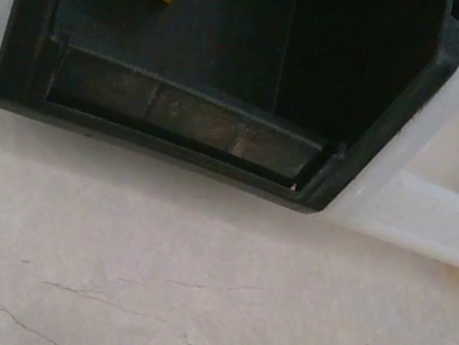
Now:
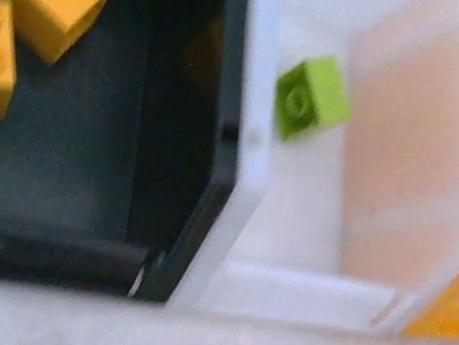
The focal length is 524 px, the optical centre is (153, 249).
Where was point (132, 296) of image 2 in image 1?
[291, 196]
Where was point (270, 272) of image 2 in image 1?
[437, 191]
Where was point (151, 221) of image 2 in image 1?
[316, 118]
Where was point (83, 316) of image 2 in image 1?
[216, 219]
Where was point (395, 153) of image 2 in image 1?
out of view
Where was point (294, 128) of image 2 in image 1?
hidden
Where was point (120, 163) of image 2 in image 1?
[270, 58]
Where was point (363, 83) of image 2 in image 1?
out of view
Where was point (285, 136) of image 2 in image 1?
hidden
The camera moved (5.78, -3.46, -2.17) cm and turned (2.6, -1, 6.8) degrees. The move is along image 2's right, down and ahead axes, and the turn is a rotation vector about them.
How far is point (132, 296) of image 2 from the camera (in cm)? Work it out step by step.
Match in image 1: (291, 196)
Lens distortion: small
With the camera's turn undone = (291, 196) rotated by (-2.6, 1, -6.8) degrees = (294, 203)
Parallax in x = 294 − 132 = 162 px
Pixels from centre = 294 − 153 = 141 px
Depth = (focal length × move right − pixels from centre × move ahead) ÷ parallax = (524 × 5.78 − 141 × (-2.17)) ÷ 162 = (3028.72 − (-305.97)) ÷ 162 = 3334.69 ÷ 162 = 20.6 cm
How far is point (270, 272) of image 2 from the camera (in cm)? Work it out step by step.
Match in image 1: (437, 191)
Lens distortion: small
With the camera's turn undone = (437, 191) rotated by (-2.6, 1, -6.8) degrees = (440, 181)
Parallax in x = 440 − 270 = 170 px
Pixels from centre = 440 − 153 = 287 px
Depth = (focal length × move right − pixels from centre × move ahead) ÷ parallax = (524 × 5.78 − 287 × (-2.17)) ÷ 170 = (3028.72 − (-622.79)) ÷ 170 = 3651.51 ÷ 170 = 21.5 cm
